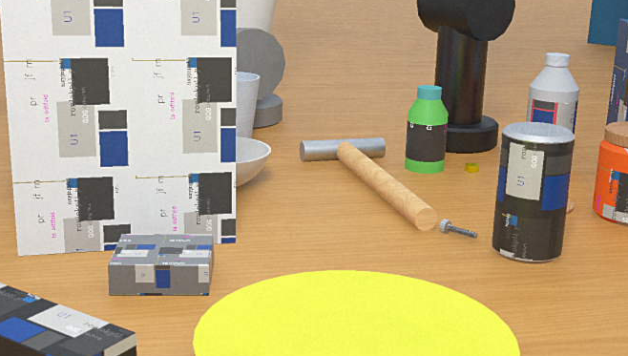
| the can at (533, 192) distance to camera (mm) | 760 |
| point (611, 210) depth from viewpoint (mm) | 889 |
| camera depth of the bottle at (427, 132) (mm) | 1039 |
| viewer distance to point (87, 203) (mm) | 769 |
| farther from viewpoint point (453, 54) vs point (148, 239) | point (453, 54) |
| point (156, 136) range from camera (mm) | 765 |
